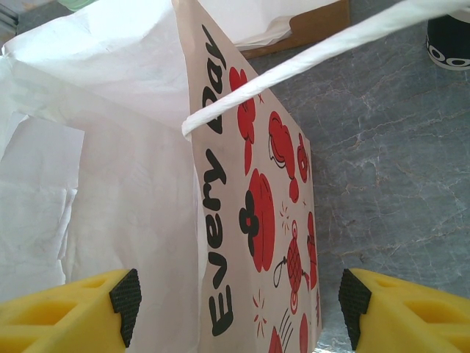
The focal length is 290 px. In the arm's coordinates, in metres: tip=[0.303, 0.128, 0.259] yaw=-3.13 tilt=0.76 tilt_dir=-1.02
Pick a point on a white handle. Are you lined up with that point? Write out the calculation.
White handle: at (333, 48)
Going straight down, the gripper lands at: (337, 243)
Error right in the image ~ 0.036 m
Error up in the image ~ 0.067 m
Image right, in the arm's axes = (cos(yaw), sin(yaw)) = (cos(-3.13), sin(-3.13)) = (-1.000, -0.012)
Image up, in the arm's axes = (-sin(yaw), cos(yaw)) = (0.012, -1.000)
Move = error right * image right + error up * image up = 0.036 * (-1.000, -0.012) + 0.067 * (0.012, -1.000) = (-0.035, -0.067) m
Target = tip + move = (0.303, 0.128) + (-0.035, -0.067) = (0.268, 0.061) m
Length of the move = sqrt((-0.035)**2 + (-0.067)**2) = 0.076 m
Lined up (within 0.02 m)? 0.076 >= 0.02, so no
